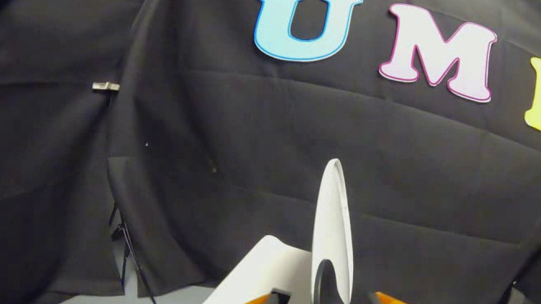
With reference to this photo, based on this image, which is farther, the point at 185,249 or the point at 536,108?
the point at 185,249

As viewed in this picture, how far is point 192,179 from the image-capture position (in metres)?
0.983

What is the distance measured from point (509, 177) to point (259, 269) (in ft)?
2.787

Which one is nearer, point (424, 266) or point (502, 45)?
point (502, 45)

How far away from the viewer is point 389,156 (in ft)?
2.479

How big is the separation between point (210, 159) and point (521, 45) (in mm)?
1231

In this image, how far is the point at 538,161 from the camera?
1.807ft

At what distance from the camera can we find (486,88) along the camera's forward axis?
0.609m

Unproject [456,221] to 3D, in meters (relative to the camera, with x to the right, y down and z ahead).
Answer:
(0.624, 0.262, 0.703)

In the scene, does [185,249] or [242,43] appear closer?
[242,43]

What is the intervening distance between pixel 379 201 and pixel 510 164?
49.4 centimetres

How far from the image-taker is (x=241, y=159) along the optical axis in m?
0.907

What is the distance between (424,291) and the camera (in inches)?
30.79

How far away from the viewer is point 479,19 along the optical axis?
571mm

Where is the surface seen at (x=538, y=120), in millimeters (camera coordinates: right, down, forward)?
(878, -175, 534)

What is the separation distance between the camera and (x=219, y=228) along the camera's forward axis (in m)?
0.994

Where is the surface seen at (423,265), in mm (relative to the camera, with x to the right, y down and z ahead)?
(549, 480, 767)

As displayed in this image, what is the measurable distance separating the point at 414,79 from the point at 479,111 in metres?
0.242

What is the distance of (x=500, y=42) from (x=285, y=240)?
1145 millimetres

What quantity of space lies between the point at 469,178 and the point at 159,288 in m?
1.439

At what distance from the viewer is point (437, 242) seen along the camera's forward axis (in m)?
0.736
